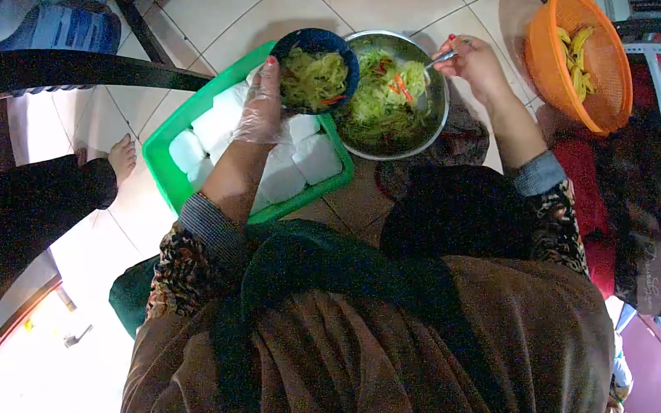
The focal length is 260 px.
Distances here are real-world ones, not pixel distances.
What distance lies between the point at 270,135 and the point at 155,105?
0.494 m

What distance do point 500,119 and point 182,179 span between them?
2.078 feet

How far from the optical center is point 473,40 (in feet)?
0.923

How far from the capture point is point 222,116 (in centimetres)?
49.1

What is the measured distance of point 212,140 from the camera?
51.6 centimetres

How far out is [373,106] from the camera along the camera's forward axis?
485 mm

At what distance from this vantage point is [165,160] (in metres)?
0.512

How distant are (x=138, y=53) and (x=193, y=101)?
160mm

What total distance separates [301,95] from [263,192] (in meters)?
0.227

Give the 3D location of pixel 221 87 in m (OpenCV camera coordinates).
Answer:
(-0.215, -0.235, 0.441)

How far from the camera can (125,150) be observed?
0.561 m

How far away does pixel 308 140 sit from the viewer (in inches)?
18.63

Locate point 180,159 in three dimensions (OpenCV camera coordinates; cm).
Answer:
(-35.6, -11.3, 53.5)

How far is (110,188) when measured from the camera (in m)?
0.577

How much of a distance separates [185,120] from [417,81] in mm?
465

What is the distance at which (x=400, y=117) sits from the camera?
1.662 ft

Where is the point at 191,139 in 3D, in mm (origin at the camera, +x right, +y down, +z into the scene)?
(-316, -154, 517)
